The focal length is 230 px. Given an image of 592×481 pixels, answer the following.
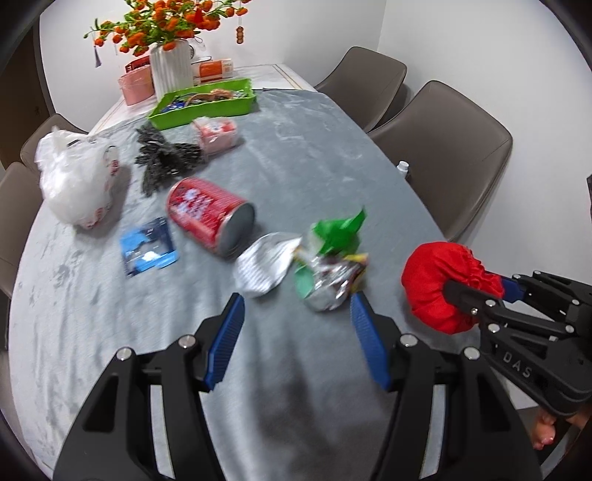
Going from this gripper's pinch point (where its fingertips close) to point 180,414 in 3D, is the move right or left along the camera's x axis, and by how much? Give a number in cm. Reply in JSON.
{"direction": "left", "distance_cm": 3.2}

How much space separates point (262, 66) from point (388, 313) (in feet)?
3.457

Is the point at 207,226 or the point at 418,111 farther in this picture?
the point at 418,111

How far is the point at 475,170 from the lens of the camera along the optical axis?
52.7 centimetres

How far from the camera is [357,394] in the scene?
168 millimetres

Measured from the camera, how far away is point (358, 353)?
192 millimetres

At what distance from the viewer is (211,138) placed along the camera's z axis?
31.1 centimetres

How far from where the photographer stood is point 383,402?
16.4 centimetres

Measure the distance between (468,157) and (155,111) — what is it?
2.916ft

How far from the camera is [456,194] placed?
61.0 cm

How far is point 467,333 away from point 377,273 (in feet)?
0.471

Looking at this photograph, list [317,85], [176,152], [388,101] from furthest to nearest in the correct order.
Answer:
1. [317,85]
2. [388,101]
3. [176,152]

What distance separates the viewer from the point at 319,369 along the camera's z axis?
0.182 meters

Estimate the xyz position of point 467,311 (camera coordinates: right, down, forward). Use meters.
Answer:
(0.114, 0.047, 0.116)

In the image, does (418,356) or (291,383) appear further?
(291,383)

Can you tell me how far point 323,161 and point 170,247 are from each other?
0.260 metres

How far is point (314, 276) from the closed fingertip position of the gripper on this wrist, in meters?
0.053

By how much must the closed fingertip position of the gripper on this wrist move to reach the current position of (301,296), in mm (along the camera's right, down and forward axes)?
(4, 20, 92)

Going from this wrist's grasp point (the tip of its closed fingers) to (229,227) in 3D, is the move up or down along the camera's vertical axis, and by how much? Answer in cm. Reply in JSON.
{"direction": "up", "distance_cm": 4.8}

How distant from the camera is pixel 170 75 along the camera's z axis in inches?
16.23

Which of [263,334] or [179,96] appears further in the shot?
[179,96]

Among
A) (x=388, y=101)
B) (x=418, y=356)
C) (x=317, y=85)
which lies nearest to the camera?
(x=418, y=356)

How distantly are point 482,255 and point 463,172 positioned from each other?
32.5 centimetres

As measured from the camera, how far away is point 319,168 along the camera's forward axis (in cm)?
33.8

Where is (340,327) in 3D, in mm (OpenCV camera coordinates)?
(42, 84, 207)

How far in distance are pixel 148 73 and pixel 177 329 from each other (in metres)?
0.880

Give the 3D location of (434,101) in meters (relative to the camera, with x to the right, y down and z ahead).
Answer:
(0.470, -0.479, 0.570)
